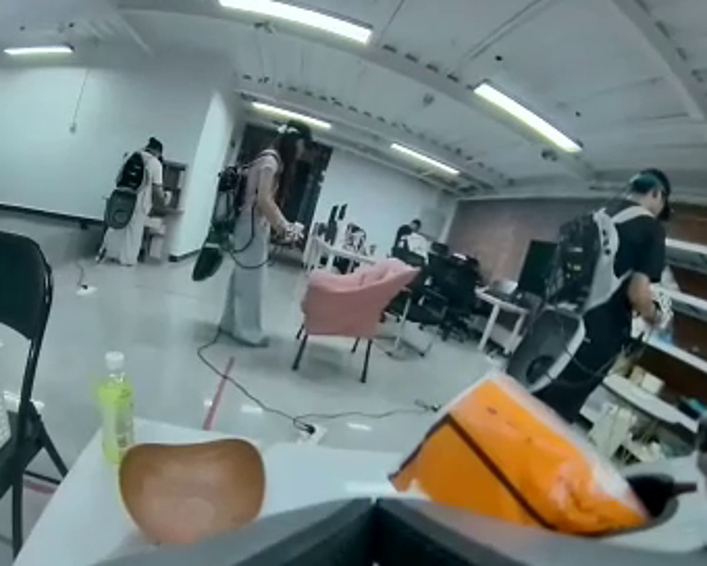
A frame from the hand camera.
### Tell me if the spot at (x=346, y=246) is nearer to the camera than 20 ft.
Yes

### From where this photo was taken, how far away is the spot at (x=631, y=148)? Roughly is fine.
8 ft

### Is distance camera to the spot at (x=211, y=125) smaller than 8 ft?
No

### How far into the scene is the spot at (x=414, y=69), counting from the camera? Roughly is fine.
10 ft

### how far away is the spot at (x=275, y=333) from the camera in this shot
Roughly is fine.
8 ft

### What distance is the spot at (x=123, y=204) from the camera at? Roughly is fine.
10 ft

### Range to the spot at (x=329, y=121)? Roughly is fine.
16 ft

